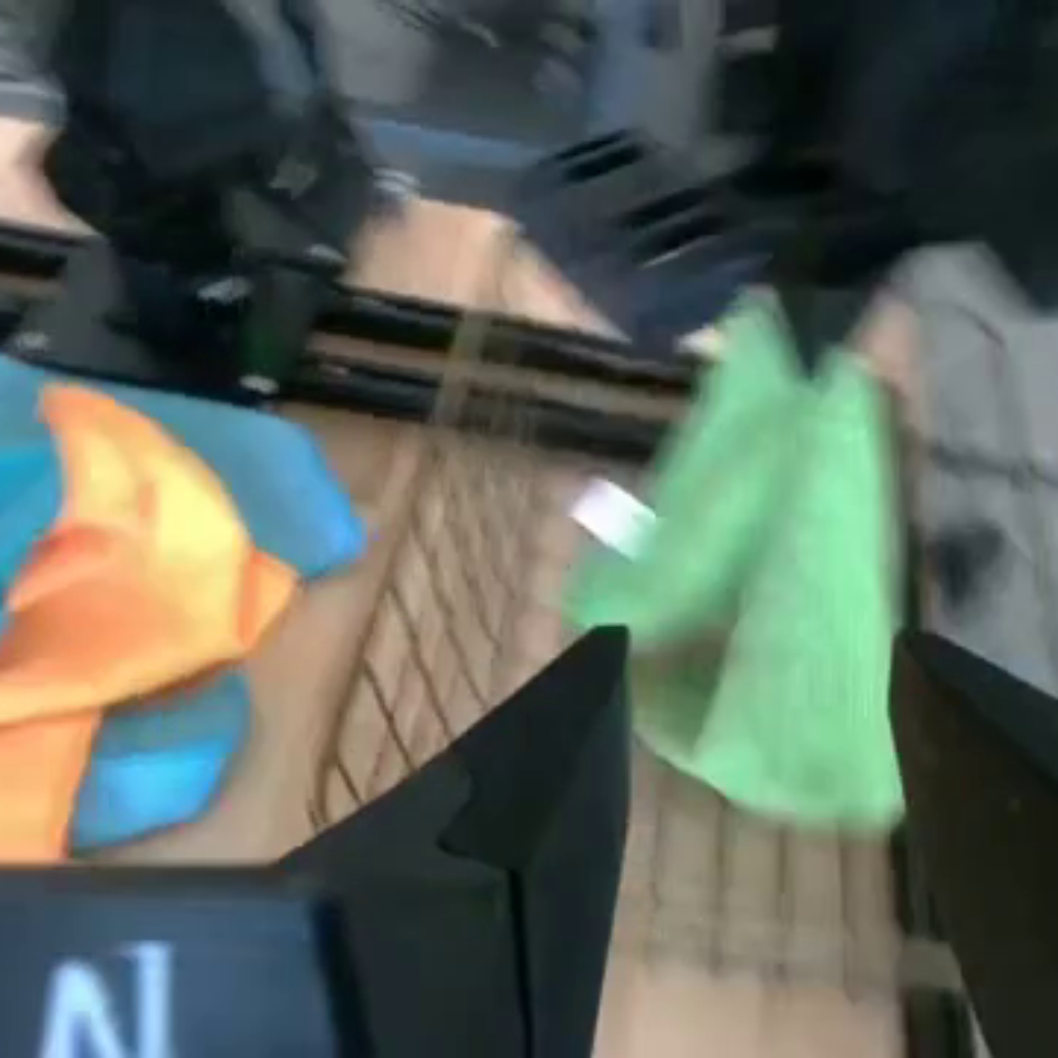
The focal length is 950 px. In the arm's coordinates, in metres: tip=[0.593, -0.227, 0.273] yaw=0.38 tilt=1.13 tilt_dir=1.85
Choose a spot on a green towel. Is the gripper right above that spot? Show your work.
Green towel: pixel (789, 601)
Where the gripper would land: below the picture
Offset right in the picture ≈ 0.060 m
Offset up in the picture ≈ 0.127 m
Picture right, in the arm's axes = (cos(yaw), sin(yaw)) = (cos(0.38), sin(0.38)) = (0.929, 0.371)
Picture up, in the arm's axes = (-sin(yaw), cos(yaw)) = (-0.371, 0.929)
Move = offset right * picture right + offset up * picture up = 0.060 * (0.929, 0.371) + 0.127 * (-0.371, 0.929) = (0.009, 0.140) m
Target = tip + move = (0.593, -0.227) + (0.009, 0.140) = (0.602, -0.087) m
Distance to move = sqrt(0.009^2 + 0.140^2) = 0.140 m
Lined up (within 0.02 m)? 0.140 >= 0.02, so no
